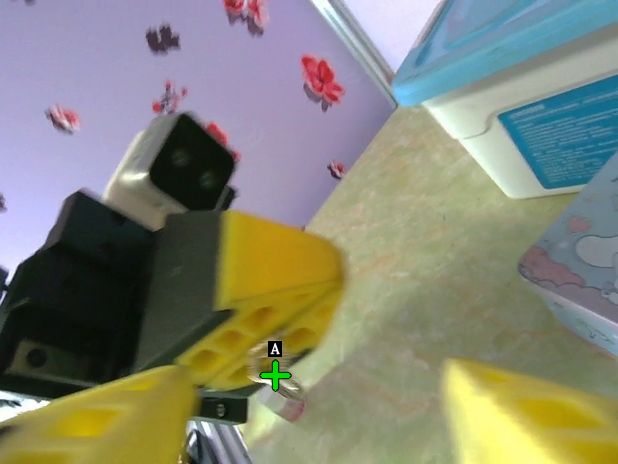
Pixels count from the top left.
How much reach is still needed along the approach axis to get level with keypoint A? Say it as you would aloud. Three centimetres.
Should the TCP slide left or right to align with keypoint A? Left.
